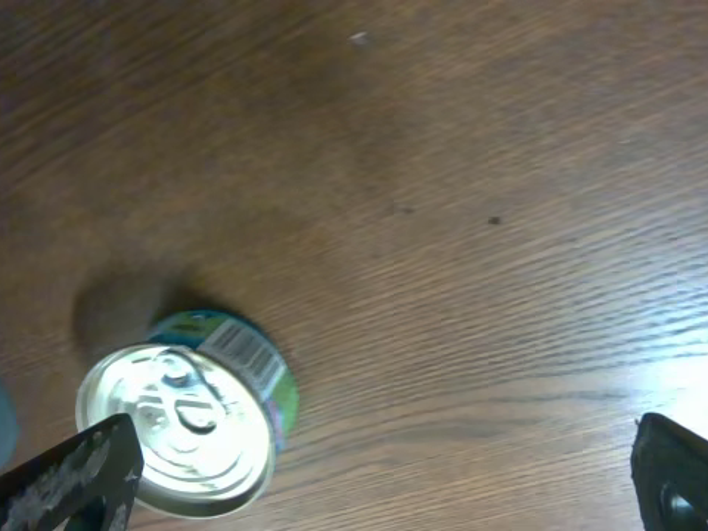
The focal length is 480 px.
From where the picture was taken, the point at (180, 81) is about 0.174 m away.
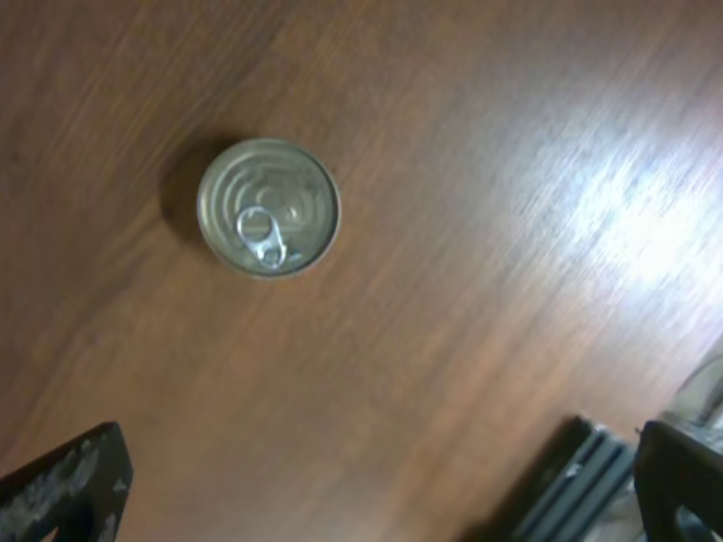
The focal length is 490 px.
From where the picture was taken, the point at (175, 65) is about 0.275 m away.
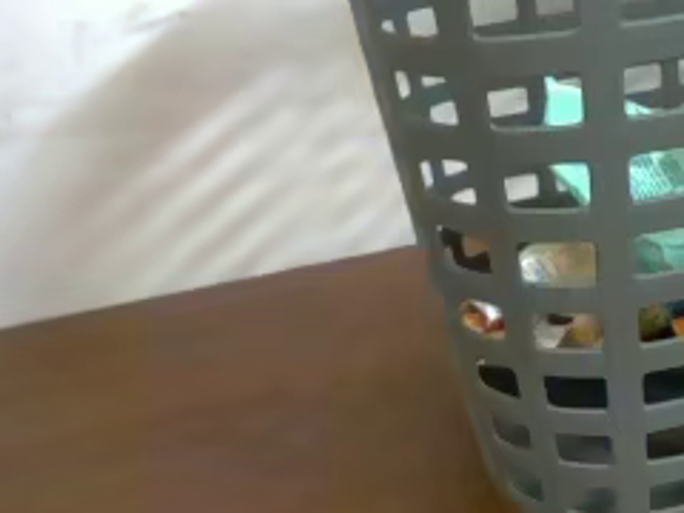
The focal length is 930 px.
From where the picture was taken, the point at (320, 186) is about 0.625 m away.
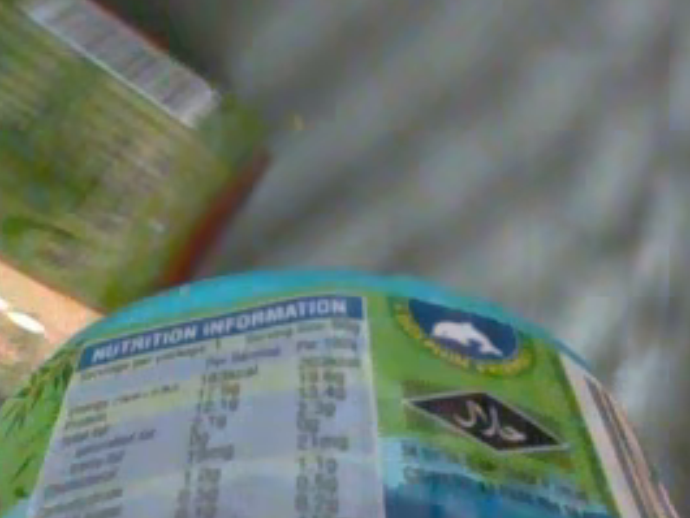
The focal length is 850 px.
From where the picture was taken, the point at (420, 277) is about 0.196 m away.
